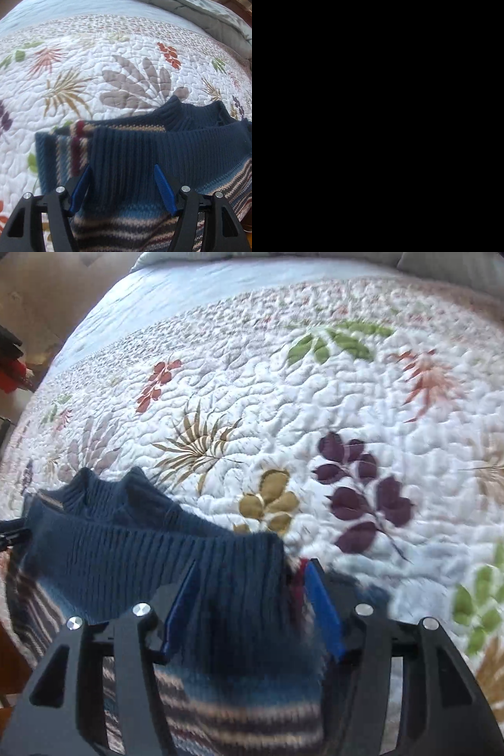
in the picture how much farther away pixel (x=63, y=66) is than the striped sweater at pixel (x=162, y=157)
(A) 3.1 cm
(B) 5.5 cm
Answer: (B)
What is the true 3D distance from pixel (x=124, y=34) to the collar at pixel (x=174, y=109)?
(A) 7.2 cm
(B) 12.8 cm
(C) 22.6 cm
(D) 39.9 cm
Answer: (C)
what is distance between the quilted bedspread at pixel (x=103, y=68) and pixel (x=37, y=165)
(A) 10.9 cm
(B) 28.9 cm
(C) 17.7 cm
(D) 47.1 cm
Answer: (C)
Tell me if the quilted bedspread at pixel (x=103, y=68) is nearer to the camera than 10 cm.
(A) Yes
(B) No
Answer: (B)
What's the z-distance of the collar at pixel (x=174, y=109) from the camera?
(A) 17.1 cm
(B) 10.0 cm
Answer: (A)
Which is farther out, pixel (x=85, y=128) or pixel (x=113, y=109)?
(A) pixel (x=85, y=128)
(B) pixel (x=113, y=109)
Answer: (B)
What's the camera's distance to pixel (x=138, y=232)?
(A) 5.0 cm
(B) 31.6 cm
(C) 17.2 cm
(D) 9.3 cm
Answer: (D)
